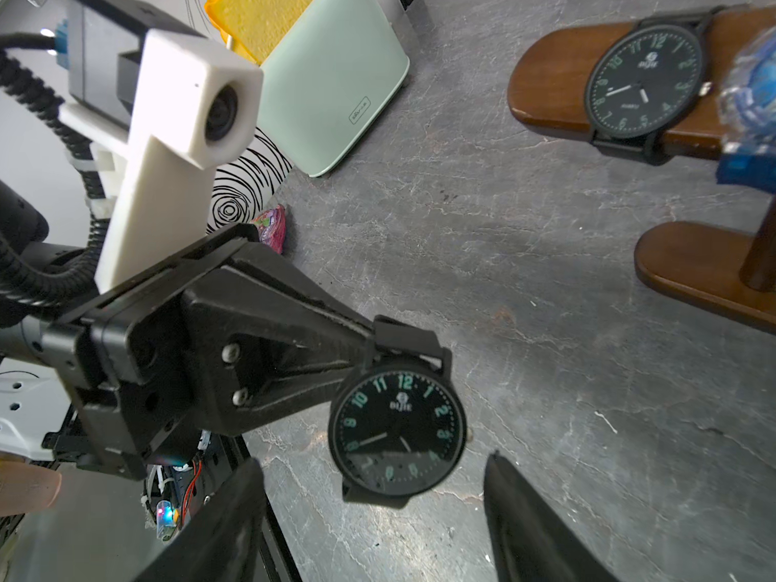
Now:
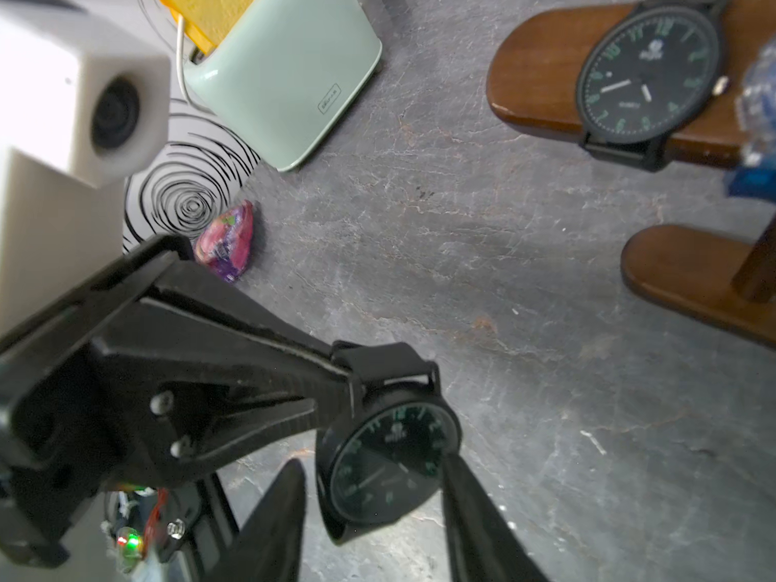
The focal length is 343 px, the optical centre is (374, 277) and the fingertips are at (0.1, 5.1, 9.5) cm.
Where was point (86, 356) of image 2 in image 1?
[179, 303]
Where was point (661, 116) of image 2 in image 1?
[656, 114]
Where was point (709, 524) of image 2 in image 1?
[716, 496]
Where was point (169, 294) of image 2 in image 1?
[243, 265]
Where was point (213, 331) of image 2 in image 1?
[276, 296]
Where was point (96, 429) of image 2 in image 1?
[178, 371]
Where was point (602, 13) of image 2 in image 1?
[608, 30]
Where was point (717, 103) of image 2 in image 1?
[702, 103]
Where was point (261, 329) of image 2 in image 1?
[315, 301]
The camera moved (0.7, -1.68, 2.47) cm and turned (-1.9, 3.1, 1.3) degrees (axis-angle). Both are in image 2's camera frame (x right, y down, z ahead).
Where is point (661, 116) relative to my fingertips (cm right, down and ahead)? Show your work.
Same point in image 1: (656, 114)
Lens distortion: small
Corrected for the turn = (656, 114) rotated by (1.9, -3.1, -1.3) degrees = (627, 101)
Parallax in x = 627 - 661 = -34 px
Pixels from centre = 627 - 374 = 253 px
Depth = (focal length × move right - pixels from centre × move ahead) / parallax = (343 × 0.7 - 253 × 2.47) / (-34) = (240.1 - 624.91) / (-34) = -384.81 / (-34) = 11.3 cm
Right of the camera ≈ 9.5 cm
Down from the camera ≈ -5.0 cm
From the fingertips = (right, down, depth) - fingertips = (9.5, -5.0, 11.3) - (0.1, 5.1, 9.5) = (9.4, -10.1, 1.8) cm
Would the fingertips close on that exact spot? no
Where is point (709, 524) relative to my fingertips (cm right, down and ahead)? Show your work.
Same point in image 1: (716, 496)
Lens distortion: small
Corrected for the turn = (716, 496) rotated by (1.9, -3.1, -1.3) degrees = (679, 463)
Parallax in y = 463 - 524 = -61 px
Pixels from centre = 463 - 277 = 186 px
Depth = (focal length × move down - pixels from centre × move ahead) / parallax = (343 × (-1.68) - 186 × 2.47) / (-61) = (-576.24 - 459.42) / (-61) = -1035.66 / (-61) = 17.0 cm
Right of the camera ≈ 16.6 cm
Down from the camera ≈ 11.4 cm
From the fingertips = (right, down, depth) - fingertips = (16.6, 11.4, 17.0) - (0.1, 5.1, 9.5) = (16.5, 6.3, 7.5) cm
Would the fingertips close on that exact spot? no
